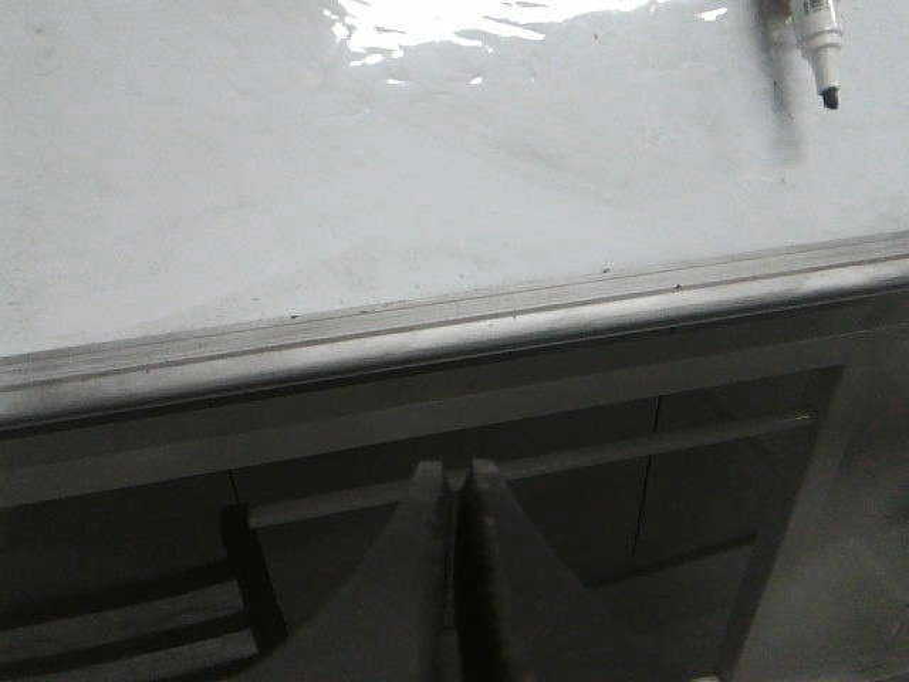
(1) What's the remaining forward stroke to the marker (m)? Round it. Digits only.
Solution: 0.18
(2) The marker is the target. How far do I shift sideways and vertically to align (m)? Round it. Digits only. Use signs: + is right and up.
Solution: 0.14, 0.08
